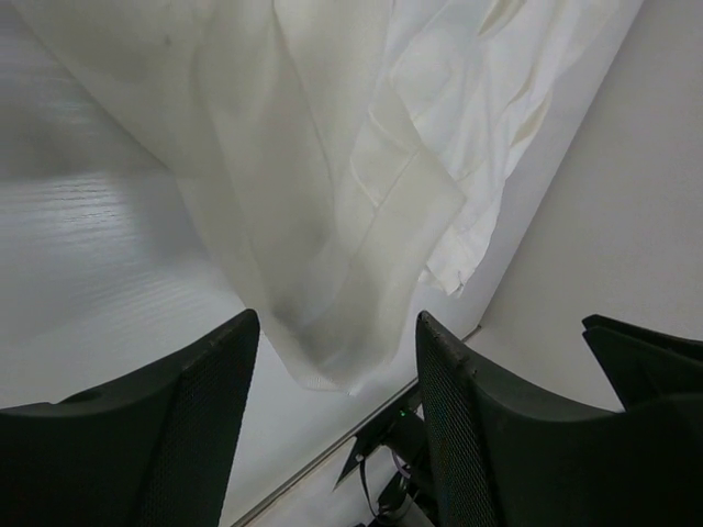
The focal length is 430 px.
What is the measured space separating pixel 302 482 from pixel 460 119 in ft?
1.316

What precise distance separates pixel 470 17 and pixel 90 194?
216 millimetres

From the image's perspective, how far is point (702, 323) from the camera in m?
0.600

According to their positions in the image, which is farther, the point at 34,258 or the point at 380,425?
the point at 380,425

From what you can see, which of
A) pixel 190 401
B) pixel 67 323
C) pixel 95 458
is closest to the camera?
pixel 95 458

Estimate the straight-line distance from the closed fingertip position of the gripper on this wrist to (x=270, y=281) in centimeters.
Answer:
2.6

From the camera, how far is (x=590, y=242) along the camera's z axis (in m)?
0.665

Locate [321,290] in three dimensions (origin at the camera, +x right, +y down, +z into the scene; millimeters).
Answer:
(-11, 8, 158)

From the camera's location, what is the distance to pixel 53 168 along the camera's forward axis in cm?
13.6

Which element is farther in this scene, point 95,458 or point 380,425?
point 380,425

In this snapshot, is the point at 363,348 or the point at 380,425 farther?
the point at 380,425

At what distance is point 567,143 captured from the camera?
2.026 ft

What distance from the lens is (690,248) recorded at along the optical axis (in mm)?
586

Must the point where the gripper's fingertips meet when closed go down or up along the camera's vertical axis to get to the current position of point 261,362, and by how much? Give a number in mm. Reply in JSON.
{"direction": "down", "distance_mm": 48}

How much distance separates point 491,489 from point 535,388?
2.6 cm

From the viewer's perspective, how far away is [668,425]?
0.034 metres

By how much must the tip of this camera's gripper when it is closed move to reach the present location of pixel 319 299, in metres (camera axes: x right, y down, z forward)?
(-0.006, -0.005, 0.009)

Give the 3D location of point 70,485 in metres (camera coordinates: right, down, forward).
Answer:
(-0.036, 0.028, 0.055)

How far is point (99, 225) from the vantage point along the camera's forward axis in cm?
15.6

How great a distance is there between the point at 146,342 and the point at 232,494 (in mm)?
229

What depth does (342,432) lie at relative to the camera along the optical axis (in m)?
0.508

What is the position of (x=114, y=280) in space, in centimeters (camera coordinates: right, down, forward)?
(-9.5, 0.5, 17.3)

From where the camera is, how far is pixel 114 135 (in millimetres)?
145

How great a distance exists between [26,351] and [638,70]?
2.345 ft

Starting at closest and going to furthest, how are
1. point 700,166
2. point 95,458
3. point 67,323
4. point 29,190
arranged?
point 95,458, point 29,190, point 67,323, point 700,166

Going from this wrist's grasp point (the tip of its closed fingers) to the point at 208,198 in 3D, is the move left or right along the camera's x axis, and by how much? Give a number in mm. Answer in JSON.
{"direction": "left", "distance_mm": 53}

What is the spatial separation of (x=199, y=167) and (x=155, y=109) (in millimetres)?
27
